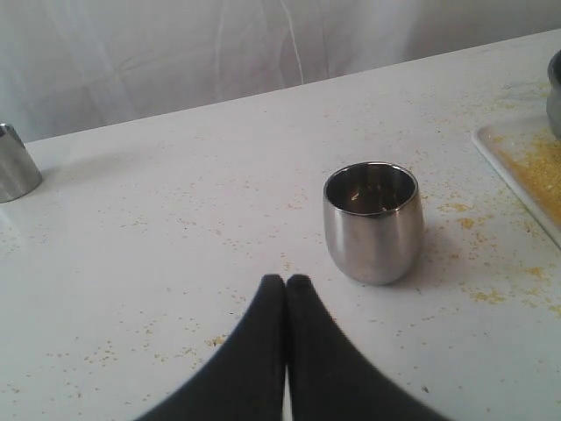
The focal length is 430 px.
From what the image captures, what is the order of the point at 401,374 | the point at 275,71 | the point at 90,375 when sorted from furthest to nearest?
the point at 275,71
the point at 90,375
the point at 401,374

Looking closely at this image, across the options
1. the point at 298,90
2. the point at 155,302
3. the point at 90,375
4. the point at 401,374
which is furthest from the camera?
the point at 298,90

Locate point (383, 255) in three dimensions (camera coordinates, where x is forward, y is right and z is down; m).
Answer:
(0.296, 0.071, 0.044)

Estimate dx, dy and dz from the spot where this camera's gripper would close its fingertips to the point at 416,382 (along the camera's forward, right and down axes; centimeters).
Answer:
(13.4, 7.8, 8.0)

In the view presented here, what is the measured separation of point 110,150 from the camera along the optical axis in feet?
2.079

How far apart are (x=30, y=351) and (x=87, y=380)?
6.6 cm

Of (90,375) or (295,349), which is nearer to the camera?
(295,349)

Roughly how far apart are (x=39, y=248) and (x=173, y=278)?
6.85 inches

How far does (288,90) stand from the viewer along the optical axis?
2.307ft

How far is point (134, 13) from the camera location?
0.695 metres

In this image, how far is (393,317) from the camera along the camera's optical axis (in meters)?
0.296

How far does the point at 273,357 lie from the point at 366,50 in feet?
2.473

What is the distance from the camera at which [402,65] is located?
0.701 metres

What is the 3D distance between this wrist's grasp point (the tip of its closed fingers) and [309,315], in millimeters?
29

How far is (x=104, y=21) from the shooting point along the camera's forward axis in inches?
27.57

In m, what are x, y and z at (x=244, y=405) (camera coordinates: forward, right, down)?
(0.062, -0.005, 0.031)

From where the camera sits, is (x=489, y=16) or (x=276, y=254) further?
(x=489, y=16)

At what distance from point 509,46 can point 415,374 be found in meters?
0.626

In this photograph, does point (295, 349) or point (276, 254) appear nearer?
point (295, 349)

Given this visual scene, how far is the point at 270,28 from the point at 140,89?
0.250m

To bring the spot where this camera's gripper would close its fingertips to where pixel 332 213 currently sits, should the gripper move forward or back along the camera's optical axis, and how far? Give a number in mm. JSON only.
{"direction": "forward", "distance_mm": 179}

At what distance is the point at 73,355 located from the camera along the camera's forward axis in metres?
0.318

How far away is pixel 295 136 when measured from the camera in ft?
1.831

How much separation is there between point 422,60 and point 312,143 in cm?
29.8

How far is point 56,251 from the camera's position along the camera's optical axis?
43.6 centimetres

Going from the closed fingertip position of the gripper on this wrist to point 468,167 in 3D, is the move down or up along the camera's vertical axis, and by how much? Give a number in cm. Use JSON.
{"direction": "up", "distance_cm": 5.6}

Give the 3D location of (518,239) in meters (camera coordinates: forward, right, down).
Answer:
(0.339, 0.186, 0.037)
